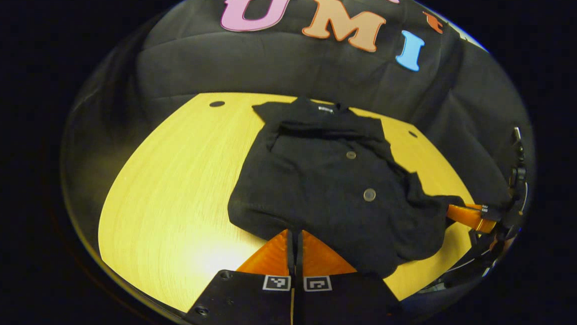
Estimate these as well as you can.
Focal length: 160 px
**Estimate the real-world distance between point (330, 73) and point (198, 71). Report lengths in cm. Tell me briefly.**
Just about 55.2 centimeters.

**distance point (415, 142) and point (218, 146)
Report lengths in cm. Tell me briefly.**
Roughly 65.6 centimeters in a straight line.

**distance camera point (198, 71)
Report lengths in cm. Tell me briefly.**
Roughly 47.3 centimeters.

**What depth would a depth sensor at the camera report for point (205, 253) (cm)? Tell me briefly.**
Estimated at 13.9 centimeters.

